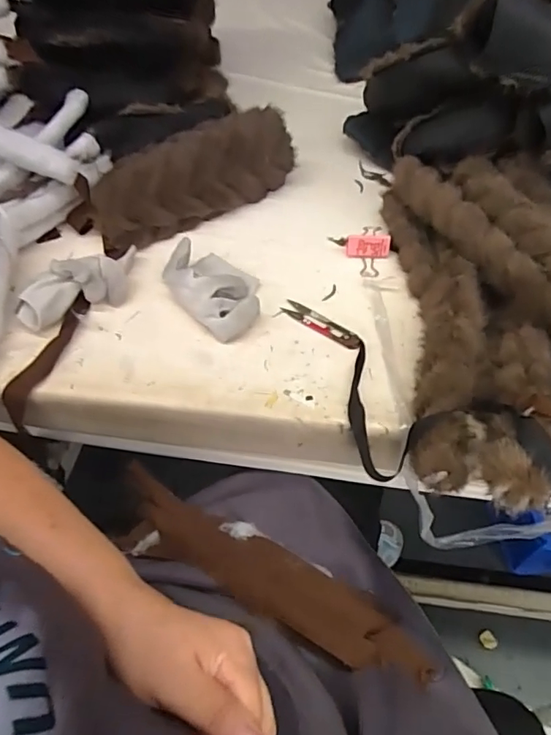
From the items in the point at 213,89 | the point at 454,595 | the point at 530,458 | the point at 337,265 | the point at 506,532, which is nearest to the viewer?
the point at 530,458

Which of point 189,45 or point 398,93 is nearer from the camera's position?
point 398,93

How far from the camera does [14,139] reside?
0.598 m

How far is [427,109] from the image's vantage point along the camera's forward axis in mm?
666

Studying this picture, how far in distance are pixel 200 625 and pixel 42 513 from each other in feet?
0.427

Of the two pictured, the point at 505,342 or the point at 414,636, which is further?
the point at 414,636

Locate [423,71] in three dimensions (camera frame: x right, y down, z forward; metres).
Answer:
(0.181, -0.362, 0.624)

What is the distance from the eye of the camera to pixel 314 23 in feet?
3.936

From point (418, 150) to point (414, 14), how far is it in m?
0.545

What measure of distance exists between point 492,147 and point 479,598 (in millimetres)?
804

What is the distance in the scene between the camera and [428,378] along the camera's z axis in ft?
1.485

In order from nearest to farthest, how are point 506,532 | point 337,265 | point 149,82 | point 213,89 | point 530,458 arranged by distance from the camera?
point 530,458 → point 506,532 → point 337,265 → point 149,82 → point 213,89

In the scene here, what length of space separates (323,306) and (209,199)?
8.95 inches

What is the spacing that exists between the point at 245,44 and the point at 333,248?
86.3cm

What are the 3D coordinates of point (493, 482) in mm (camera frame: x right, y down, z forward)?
(161, 85, 376)

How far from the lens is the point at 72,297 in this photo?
0.576 metres

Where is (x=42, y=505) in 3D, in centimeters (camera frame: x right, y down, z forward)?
(-15.8, 9.3, 34.5)

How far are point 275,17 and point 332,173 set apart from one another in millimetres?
846

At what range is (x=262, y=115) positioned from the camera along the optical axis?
0.716m

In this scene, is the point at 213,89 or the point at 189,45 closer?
the point at 189,45

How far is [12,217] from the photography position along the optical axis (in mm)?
619

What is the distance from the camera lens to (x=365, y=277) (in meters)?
0.611

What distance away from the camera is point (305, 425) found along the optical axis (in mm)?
487
